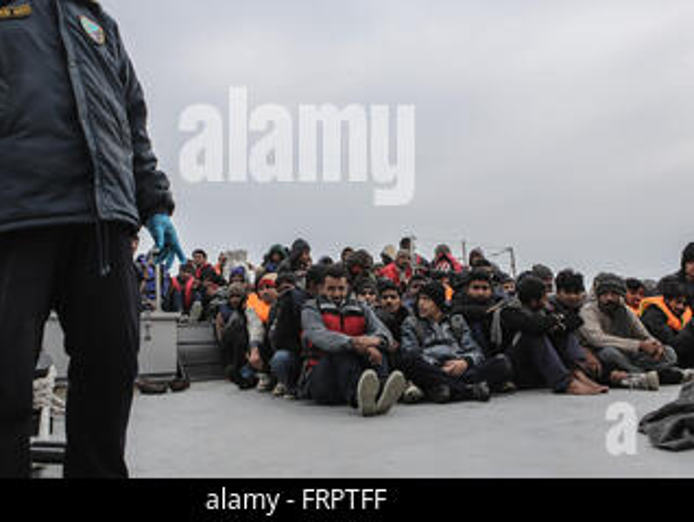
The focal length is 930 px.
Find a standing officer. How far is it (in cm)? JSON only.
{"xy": [53, 184], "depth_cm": 240.2}
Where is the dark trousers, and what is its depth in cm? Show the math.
Position in the image: (86, 330)
Edges: (55, 228), (66, 475)
Apparent span = sqrt((66 - 55)^2 + (475 - 228)^2) = 247 px
Physical span: about 65.0 cm
Distance = focal length * physical span / apparent span = 930 * 65.0 / 247 = 244.7 cm
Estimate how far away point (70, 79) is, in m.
2.516
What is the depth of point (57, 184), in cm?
240.7
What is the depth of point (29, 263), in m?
2.352
